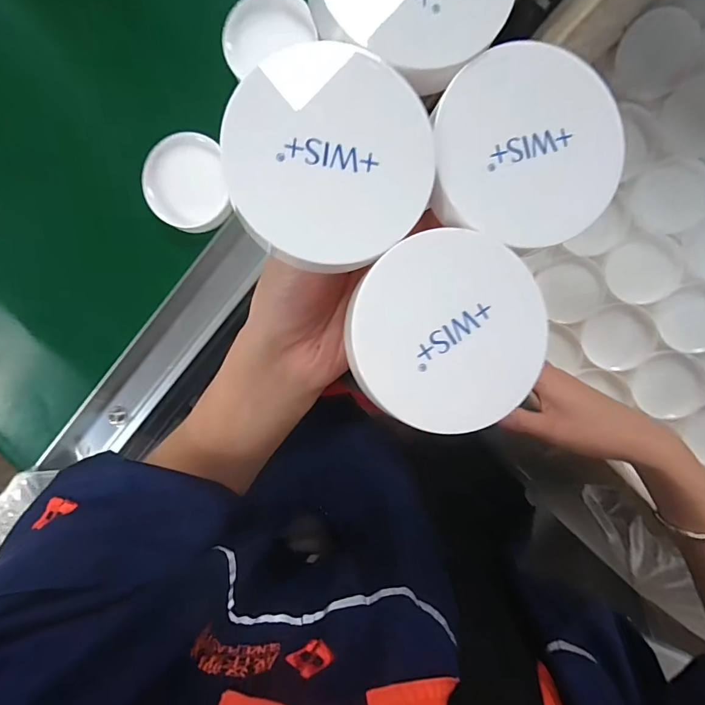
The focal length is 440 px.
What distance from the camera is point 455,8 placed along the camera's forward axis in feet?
0.556

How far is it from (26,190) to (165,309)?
12.46 inches

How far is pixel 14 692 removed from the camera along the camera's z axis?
0.140m

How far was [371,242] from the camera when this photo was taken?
0.165 meters

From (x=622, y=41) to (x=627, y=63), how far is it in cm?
2.3

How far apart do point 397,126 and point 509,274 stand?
69 mm

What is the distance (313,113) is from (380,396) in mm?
104

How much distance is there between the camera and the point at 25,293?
0.521 meters

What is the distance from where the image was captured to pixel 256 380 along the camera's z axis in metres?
0.226

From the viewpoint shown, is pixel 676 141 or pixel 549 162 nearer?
pixel 549 162

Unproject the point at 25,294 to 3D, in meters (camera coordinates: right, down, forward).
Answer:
(-0.395, -0.069, 0.522)

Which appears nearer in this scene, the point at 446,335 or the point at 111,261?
the point at 446,335

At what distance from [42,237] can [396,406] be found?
57.0 centimetres

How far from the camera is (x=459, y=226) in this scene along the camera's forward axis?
0.172m

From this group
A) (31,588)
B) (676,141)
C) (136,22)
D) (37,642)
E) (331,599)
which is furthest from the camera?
(136,22)

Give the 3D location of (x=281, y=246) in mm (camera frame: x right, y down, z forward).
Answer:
(-26, -38, 158)

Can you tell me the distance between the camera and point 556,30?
0.344 m

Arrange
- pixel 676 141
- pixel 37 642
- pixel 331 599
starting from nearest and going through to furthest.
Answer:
pixel 37 642
pixel 331 599
pixel 676 141

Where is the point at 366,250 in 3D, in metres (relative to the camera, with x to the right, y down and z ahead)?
(0.005, -0.037, 0.164)

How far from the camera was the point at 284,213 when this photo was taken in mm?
159

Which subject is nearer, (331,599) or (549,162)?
(549,162)

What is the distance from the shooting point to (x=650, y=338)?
1.685ft

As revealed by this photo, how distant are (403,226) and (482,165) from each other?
0.040 m
